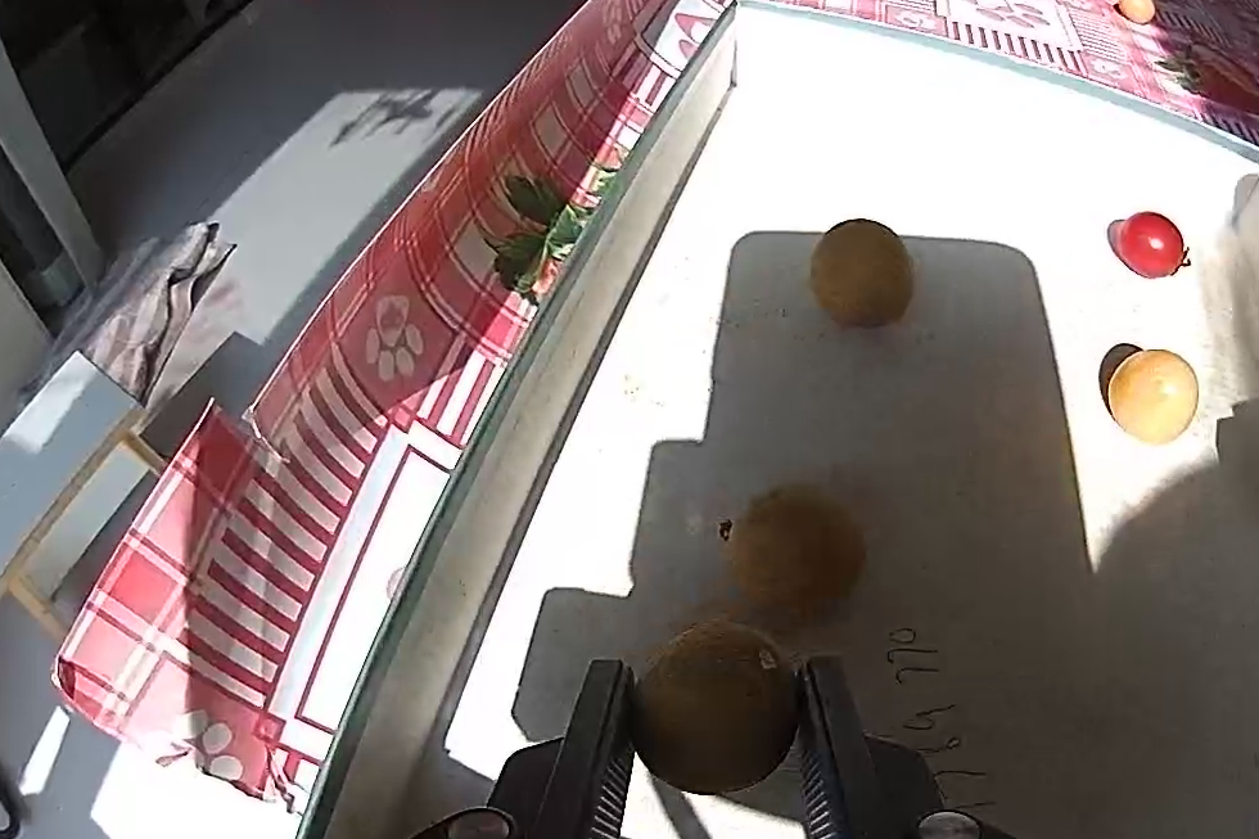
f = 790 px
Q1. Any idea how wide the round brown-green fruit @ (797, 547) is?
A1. Maybe 0.024 m.

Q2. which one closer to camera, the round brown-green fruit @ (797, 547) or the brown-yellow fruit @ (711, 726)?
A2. Pretty sure it's the brown-yellow fruit.

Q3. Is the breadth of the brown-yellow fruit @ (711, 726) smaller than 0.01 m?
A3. nope

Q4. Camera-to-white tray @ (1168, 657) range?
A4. Looks like 0.149 m.

